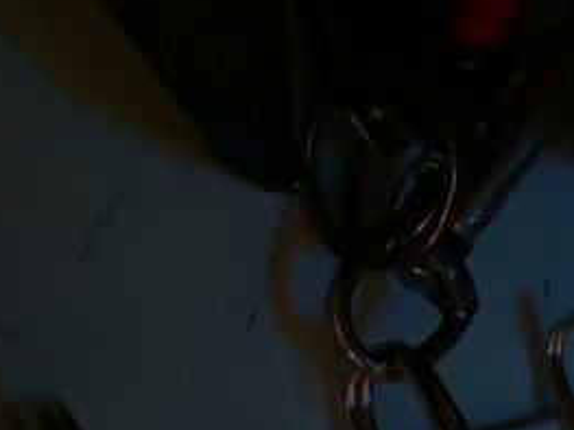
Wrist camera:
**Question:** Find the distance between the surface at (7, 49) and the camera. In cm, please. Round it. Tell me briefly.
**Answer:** The depth is 10 centimeters.

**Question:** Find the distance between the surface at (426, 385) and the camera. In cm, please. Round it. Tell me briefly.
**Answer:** Close to 11 centimeters.

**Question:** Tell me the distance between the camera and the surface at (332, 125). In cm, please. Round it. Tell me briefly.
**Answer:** Maybe 10 centimeters.

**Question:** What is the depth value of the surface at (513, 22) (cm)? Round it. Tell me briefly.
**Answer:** About 9 centimeters.

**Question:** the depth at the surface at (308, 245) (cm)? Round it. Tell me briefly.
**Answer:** 11 centimeters, roughly.

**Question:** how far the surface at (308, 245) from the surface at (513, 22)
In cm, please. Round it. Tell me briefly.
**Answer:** About 4 centimeters.

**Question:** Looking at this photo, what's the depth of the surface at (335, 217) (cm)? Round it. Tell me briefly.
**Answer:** 10 centimeters, roughly.

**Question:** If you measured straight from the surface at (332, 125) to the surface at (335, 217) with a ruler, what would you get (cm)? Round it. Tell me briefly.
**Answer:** Roughly 1 centimeter.

